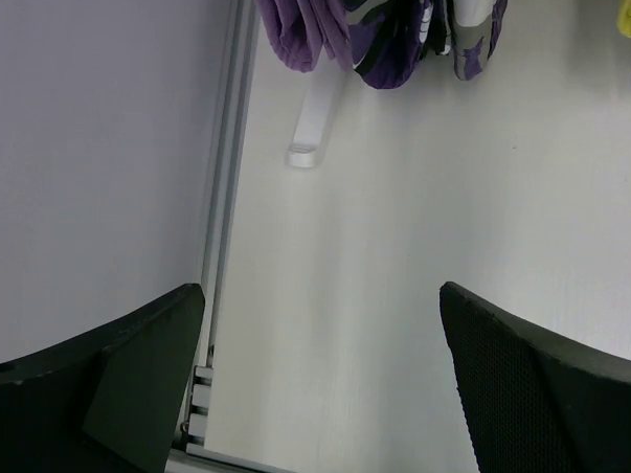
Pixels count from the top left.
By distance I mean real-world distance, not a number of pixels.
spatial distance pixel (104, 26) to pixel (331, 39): 0.208 m.
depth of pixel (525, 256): 0.332 m.
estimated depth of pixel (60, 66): 0.314 m.
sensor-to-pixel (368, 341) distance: 0.363 m.
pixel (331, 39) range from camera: 0.286 m.
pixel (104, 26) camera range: 0.350 m.
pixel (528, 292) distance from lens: 0.327 m.
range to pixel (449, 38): 0.283 m.
